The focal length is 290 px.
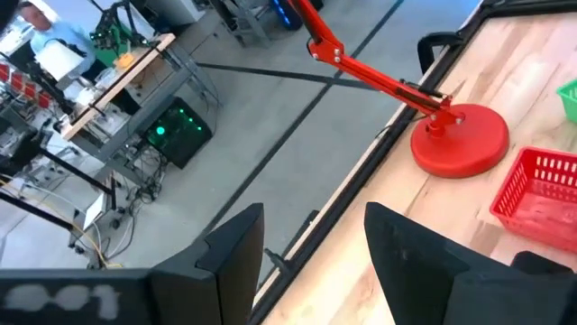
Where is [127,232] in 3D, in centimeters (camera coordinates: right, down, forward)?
(-143.2, 58.7, 254.2)

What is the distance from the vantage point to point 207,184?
237.5 cm

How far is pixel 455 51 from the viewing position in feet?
2.095

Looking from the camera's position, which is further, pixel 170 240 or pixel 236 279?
pixel 170 240

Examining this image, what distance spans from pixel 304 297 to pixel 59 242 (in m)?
3.307

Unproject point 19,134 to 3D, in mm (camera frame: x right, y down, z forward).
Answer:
(-2140, -247, 2276)

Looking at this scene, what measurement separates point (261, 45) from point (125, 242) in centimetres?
267.7

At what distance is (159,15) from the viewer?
497.5 cm

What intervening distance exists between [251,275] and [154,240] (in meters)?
2.488

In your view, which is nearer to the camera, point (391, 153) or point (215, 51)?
point (391, 153)

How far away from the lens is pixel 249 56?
3.644 meters

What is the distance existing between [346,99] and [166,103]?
5.247ft

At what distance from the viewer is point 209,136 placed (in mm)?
2807

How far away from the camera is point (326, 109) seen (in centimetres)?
219.0

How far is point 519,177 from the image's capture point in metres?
0.398

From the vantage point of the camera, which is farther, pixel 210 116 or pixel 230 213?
pixel 210 116

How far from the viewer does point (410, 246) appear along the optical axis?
73 mm
